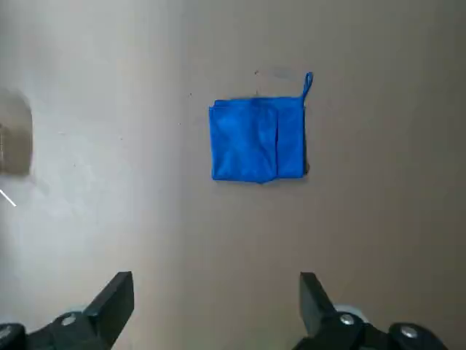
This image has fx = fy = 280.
Find the gripper-frame vertical offset from the pointing axis to the dishcloth.
A: 7.9 cm down B: 7.9 cm up
B
What direction, left or right, puts the gripper in line with the dishcloth?
A: right B: left
A
How much more forward travel do the fingers need to be level with the dishcloth?
A: 51.6 cm B: 36.4 cm C: 73.1 cm
B
